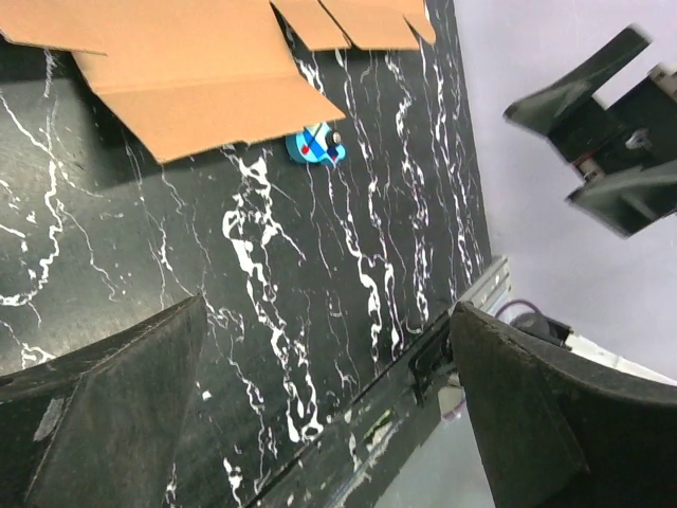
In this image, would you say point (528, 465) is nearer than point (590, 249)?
Yes

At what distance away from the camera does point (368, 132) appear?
0.457 metres

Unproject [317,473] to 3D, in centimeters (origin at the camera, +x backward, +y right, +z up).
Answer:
(-37.9, -1.2, -19.9)

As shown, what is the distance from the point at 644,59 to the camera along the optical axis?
57.5 centimetres

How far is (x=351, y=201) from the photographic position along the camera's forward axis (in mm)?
428

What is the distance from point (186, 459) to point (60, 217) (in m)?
0.175

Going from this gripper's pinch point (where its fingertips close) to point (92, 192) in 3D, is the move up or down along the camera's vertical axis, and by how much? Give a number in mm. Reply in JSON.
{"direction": "up", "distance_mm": 56}

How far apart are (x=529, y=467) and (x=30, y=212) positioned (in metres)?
0.246

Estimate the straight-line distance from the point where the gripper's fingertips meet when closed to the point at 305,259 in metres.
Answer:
0.225

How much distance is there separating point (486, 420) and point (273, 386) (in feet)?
0.822

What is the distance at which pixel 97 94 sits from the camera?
230mm

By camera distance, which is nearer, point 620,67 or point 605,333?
point 620,67

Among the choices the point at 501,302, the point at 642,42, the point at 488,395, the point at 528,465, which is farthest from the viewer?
the point at 501,302

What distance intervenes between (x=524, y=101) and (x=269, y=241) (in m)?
0.236

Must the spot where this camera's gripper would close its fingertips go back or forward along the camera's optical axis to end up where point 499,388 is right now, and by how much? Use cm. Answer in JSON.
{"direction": "back", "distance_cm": 4.5}

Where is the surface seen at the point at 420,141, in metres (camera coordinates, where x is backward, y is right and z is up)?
(-0.550, 0.119, 0.153)

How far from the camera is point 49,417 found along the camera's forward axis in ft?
0.219

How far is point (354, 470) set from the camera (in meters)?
0.420

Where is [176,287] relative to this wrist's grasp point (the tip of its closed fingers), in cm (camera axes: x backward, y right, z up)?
(-12.6, -10.1, -0.1)

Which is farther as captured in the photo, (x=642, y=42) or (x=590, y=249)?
(x=590, y=249)

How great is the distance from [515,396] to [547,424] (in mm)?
14

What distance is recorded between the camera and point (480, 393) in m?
0.117

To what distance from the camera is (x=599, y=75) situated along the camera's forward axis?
334 mm

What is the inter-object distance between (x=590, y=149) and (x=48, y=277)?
1.350 feet

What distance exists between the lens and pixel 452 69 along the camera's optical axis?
0.640 metres

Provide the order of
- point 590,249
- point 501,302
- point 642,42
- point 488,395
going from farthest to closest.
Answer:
point 501,302 → point 590,249 → point 642,42 → point 488,395

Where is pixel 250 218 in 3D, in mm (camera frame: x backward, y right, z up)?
(-326, -63, 30)
